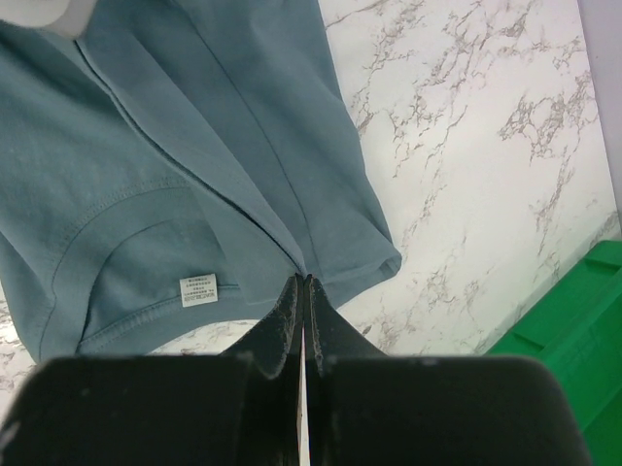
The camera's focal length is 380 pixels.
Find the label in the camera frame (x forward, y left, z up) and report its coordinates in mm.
269, 78, -40

